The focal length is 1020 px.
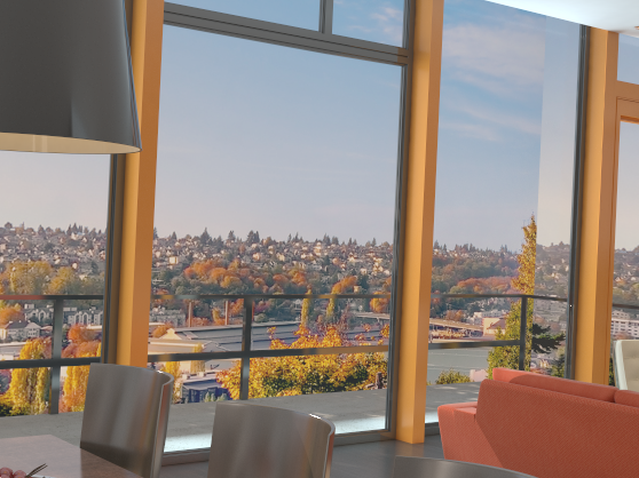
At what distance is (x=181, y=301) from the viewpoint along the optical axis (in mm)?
6069

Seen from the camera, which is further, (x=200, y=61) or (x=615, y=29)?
(x=615, y=29)

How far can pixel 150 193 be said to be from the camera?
18.7 ft

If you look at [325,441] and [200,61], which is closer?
[325,441]

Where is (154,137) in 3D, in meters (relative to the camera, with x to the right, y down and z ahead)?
(-0.94, -0.57, 5.69)

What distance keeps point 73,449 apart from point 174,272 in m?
2.90

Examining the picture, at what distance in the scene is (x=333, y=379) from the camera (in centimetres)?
683

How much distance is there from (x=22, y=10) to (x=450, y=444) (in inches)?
134

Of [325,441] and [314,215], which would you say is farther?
[314,215]

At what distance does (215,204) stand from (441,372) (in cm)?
231

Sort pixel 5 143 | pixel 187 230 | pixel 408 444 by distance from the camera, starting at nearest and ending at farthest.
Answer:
pixel 5 143
pixel 187 230
pixel 408 444

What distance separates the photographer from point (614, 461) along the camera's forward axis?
13.5 ft

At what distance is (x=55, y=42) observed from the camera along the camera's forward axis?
79.4 inches

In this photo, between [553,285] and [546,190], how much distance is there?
2.51 feet

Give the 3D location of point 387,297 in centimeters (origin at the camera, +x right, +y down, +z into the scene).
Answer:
(47, 41, 711)

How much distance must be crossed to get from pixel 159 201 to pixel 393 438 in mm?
2485

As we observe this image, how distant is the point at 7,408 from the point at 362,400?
254 centimetres

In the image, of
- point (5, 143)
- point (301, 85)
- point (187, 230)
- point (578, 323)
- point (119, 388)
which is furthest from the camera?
point (578, 323)

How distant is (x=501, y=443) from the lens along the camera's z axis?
15.1ft

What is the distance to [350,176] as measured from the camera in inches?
270

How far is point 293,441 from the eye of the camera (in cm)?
264

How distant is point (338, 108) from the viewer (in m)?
6.77

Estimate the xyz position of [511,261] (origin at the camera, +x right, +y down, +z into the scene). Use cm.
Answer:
(147, 17, 790)
